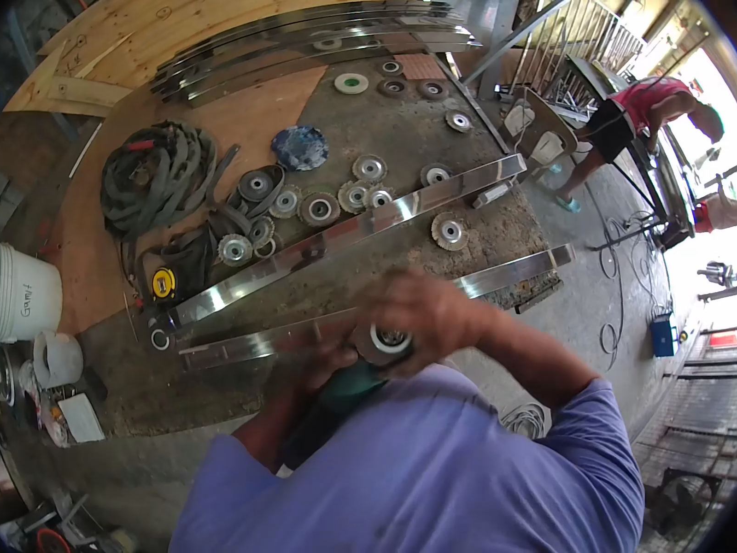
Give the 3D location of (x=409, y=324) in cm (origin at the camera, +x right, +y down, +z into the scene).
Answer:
(4.3, 5.0, 29.4)

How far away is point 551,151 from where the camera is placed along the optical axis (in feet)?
4.042

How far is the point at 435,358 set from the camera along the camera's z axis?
303 millimetres

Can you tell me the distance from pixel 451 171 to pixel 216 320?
0.664 meters

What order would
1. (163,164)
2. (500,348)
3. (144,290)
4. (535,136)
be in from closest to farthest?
(500,348) → (163,164) → (144,290) → (535,136)

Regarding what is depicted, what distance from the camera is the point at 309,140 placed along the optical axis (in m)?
0.639

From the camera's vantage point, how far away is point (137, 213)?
0.492 metres

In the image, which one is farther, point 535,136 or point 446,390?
point 535,136

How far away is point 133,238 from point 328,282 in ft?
1.732

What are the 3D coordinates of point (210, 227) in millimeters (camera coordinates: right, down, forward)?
(-341, -108, 544)

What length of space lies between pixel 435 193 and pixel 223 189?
2084 millimetres

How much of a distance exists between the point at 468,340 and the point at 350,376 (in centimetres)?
15.3

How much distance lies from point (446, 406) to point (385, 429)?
0.273 feet

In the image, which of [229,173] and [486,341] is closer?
[486,341]

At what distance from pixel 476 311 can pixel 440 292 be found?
4.7cm

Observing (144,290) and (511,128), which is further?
(511,128)

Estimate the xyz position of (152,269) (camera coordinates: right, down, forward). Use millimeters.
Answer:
(-527, -19, 549)

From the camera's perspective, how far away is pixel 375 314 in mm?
299

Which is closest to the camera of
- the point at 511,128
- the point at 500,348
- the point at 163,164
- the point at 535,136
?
the point at 500,348

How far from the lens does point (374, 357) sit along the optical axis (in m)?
0.327

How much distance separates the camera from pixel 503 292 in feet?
2.063

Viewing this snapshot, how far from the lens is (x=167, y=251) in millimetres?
528

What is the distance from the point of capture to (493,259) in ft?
2.120
